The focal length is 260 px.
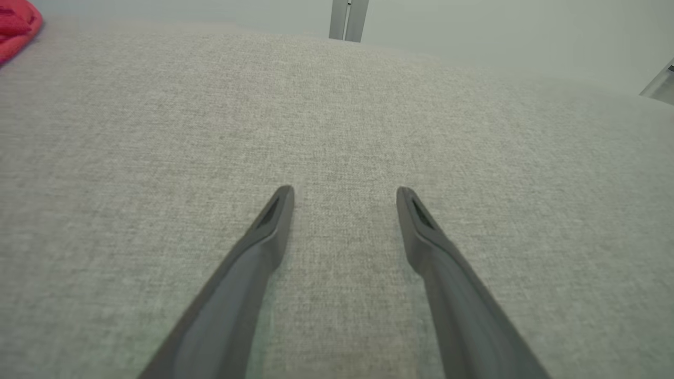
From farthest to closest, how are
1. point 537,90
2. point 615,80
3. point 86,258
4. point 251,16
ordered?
point 615,80 → point 251,16 → point 537,90 → point 86,258

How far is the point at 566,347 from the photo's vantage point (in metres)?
0.086

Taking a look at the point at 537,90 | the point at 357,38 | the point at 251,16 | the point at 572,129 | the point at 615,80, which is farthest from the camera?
the point at 615,80

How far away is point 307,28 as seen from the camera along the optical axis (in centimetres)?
55.7

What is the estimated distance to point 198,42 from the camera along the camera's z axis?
202mm

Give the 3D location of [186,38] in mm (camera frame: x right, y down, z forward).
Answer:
(-124, -117, 206)

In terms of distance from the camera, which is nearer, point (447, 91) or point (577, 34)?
point (447, 91)

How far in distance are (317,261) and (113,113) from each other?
13.4 cm

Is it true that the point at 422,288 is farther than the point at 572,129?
No

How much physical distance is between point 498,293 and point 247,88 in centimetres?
17.2

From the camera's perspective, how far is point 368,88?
0.187 m

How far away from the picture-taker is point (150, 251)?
0.289ft

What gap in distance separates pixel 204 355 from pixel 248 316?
15 mm

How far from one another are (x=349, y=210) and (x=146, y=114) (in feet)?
0.393

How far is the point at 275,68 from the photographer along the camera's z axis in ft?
0.617

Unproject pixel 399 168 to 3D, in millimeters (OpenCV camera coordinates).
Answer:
(33, -6, 133)

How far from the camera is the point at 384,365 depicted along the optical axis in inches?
3.02

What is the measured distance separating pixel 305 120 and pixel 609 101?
1.102 feet

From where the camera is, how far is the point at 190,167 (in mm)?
115

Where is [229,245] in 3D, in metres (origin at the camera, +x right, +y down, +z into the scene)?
(-0.039, 0.024, 0.094)

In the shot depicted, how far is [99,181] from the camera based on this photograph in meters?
0.103

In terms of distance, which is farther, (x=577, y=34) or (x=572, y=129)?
(x=577, y=34)
